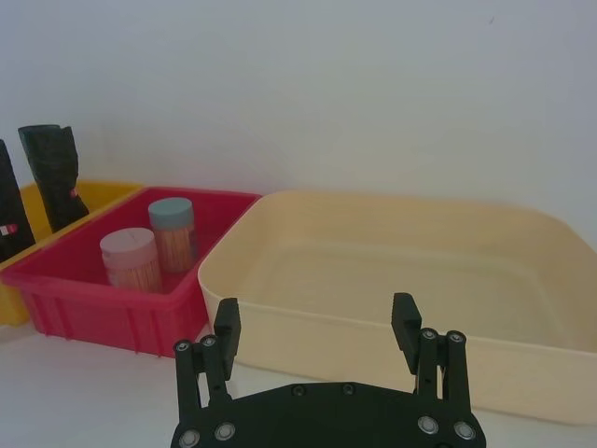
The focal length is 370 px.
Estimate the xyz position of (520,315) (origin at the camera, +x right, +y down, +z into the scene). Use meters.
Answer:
(0.228, 0.095, 0.378)

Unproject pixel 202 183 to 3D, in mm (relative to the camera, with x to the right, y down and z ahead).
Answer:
(-149, -62, 562)

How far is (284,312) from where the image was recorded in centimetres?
26.4

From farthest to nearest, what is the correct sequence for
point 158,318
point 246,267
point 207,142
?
1. point 207,142
2. point 246,267
3. point 158,318

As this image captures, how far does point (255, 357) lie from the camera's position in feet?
1.005

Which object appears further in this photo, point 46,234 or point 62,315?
point 46,234

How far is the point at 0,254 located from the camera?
0.365m

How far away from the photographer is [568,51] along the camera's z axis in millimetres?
365

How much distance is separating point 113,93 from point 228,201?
231mm

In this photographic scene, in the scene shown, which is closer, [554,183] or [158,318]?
[158,318]

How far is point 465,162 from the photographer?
1.461ft

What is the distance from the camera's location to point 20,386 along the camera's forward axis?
0.304 metres

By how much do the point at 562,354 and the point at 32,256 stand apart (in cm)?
44.3

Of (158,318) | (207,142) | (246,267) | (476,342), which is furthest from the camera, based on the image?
(207,142)

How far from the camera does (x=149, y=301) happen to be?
11.61 inches

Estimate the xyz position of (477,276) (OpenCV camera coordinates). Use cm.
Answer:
(21.1, 6.3, 43.6)

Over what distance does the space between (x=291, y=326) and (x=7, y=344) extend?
0.278 metres

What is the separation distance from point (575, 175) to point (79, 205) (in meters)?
0.603

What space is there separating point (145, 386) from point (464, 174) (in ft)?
1.361

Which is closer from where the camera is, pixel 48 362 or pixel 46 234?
pixel 48 362

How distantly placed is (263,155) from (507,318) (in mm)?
357

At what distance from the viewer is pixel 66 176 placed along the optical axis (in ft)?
1.443

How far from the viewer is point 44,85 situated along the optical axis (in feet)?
1.776
